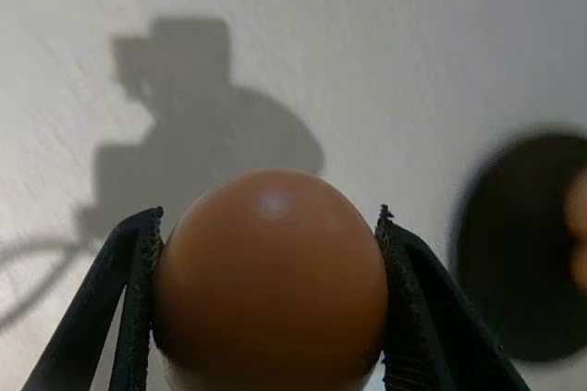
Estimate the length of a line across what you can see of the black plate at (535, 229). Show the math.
Real span ≈ 17.9 cm
Endpoints: (526, 138), (550, 360)
Span in the image = sqrt((550 - 526)^2 + (360 - 138)^2) = 223 px
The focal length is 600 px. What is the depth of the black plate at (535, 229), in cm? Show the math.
Depth = focal length * real span / span in the image = 600 * 17.9 / 223 = 48.2 cm
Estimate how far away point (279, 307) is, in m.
0.10
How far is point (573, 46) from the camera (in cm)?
48.4
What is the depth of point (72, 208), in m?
0.38
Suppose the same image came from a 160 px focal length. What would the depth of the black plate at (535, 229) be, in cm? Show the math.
Depth = focal length * real span / span in the image = 160 * 17.9 / 223 = 12.8 cm
